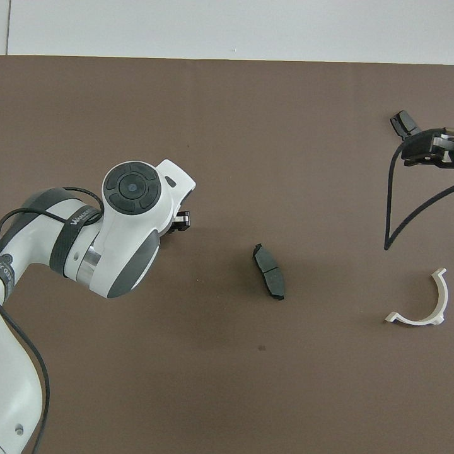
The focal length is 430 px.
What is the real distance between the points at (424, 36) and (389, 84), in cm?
13.9
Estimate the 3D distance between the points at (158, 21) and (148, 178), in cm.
56.8
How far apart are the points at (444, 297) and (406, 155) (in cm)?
46.1
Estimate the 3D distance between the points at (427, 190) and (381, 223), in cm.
11.8
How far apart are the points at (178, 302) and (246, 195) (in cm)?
25.9
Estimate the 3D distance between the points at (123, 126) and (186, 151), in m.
0.142
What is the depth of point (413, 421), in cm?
83.3
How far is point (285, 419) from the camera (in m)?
0.833
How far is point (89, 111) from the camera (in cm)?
91.4
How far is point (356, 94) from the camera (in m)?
0.924
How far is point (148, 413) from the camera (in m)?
0.827
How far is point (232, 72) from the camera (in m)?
0.927
